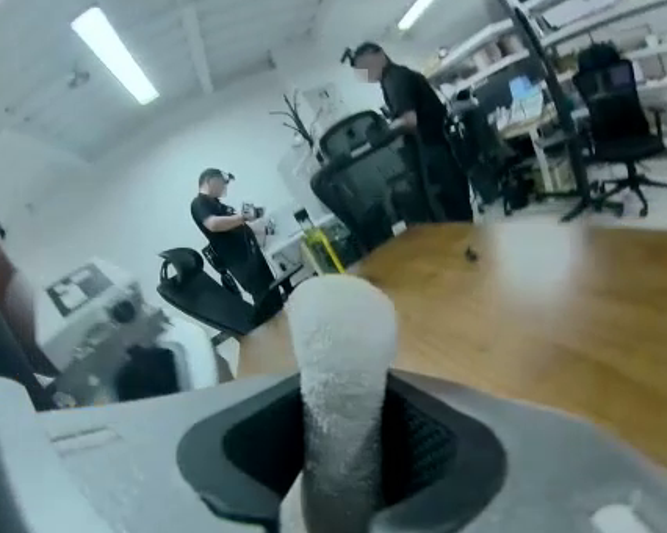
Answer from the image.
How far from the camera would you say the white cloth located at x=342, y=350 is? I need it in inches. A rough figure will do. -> 3
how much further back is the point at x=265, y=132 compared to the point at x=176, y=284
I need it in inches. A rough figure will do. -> 63
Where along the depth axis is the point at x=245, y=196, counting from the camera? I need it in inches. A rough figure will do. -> 99
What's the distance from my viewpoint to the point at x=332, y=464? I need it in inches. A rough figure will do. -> 3
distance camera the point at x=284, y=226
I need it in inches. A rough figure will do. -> 73
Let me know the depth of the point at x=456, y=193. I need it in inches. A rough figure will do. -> 43
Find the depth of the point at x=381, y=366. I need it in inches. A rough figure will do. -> 3
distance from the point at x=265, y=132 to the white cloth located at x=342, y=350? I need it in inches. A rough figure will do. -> 116
